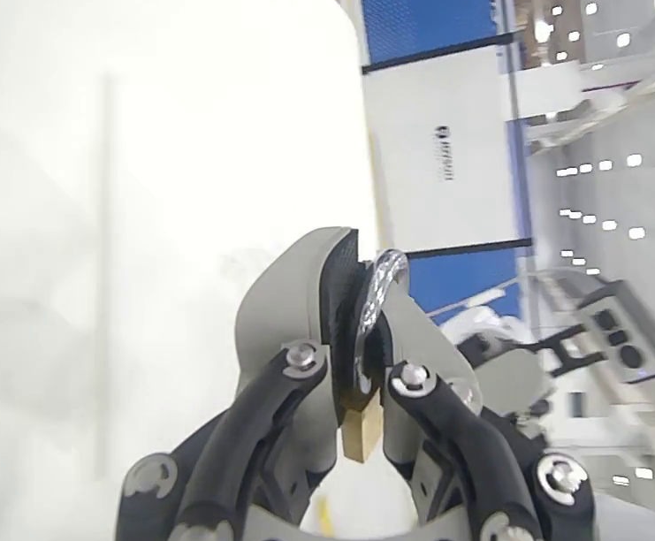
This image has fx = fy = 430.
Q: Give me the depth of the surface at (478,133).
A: 2.661 metres.
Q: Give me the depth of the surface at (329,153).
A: 0.514 metres.
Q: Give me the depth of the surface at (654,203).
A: 4.783 metres.
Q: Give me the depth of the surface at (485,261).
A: 2.816 metres.
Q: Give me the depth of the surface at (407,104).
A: 2.793 metres.
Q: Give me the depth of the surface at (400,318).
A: 0.109 metres.
